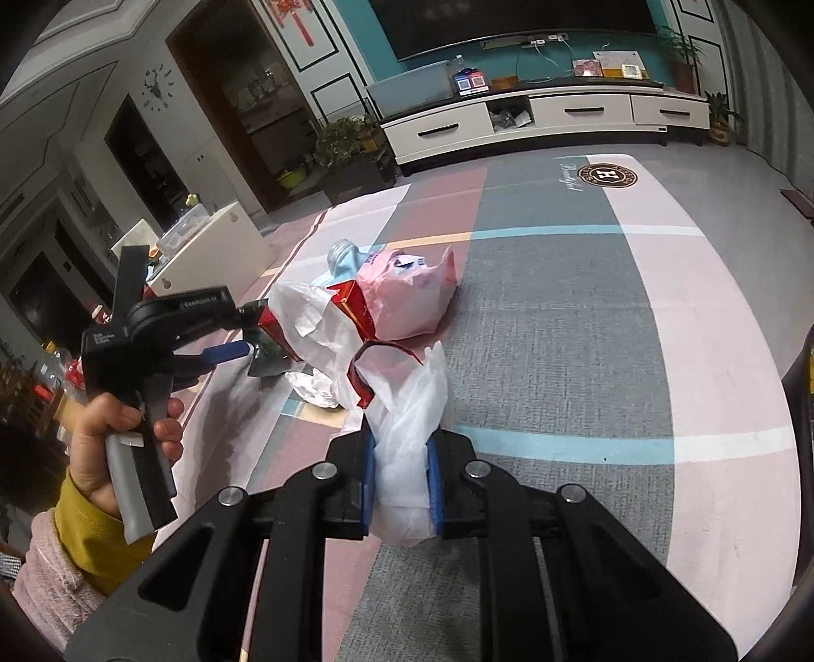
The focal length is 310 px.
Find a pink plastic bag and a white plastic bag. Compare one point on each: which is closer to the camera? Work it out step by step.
Pink plastic bag: at (408, 295), depth ≈ 20.0 cm
White plastic bag: at (405, 493), depth ≈ 8.7 cm
Comparison: 8.7 < 20.0
Answer: white plastic bag
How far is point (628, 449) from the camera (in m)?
0.13
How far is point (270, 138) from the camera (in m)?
2.65
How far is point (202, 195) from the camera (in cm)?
255.2
